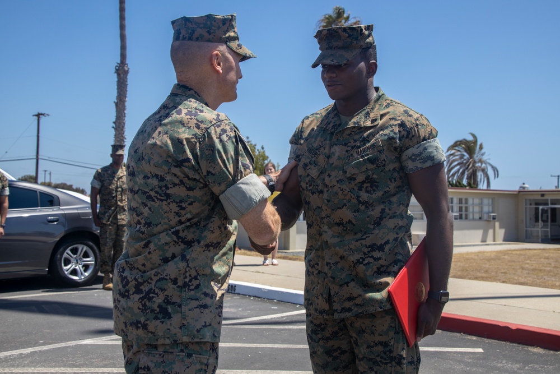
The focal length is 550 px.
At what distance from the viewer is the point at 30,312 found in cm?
655

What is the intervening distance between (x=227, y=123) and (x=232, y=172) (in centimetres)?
21

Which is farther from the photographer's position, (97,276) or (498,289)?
(97,276)

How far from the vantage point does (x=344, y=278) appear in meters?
2.33

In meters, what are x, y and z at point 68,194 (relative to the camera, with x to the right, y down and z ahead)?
(-3.33, 0.11, 8.59)

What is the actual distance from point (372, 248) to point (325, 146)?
20.3 inches

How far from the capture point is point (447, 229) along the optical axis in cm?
227

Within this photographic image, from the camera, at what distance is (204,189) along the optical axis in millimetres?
2090

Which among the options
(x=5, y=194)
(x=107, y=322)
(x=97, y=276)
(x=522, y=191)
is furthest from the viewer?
(x=522, y=191)

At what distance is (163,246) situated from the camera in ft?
6.73

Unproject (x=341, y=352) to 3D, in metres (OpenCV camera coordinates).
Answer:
(0.27, 0.73, 2.40)

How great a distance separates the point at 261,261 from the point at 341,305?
9572mm

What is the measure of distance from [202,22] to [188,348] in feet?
4.23

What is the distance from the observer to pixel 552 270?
472 inches

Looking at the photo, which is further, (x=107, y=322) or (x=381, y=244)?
(x=107, y=322)

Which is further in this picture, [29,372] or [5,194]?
[5,194]

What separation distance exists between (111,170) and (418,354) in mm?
6606

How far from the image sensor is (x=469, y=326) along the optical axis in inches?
222

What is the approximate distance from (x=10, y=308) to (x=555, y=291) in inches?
289

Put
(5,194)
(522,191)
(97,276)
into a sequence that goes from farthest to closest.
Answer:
(522,191) > (97,276) > (5,194)

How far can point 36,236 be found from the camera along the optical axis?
790 centimetres

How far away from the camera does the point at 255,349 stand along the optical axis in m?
5.04

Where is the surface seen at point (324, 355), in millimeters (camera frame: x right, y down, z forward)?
(196, 741, 2406)
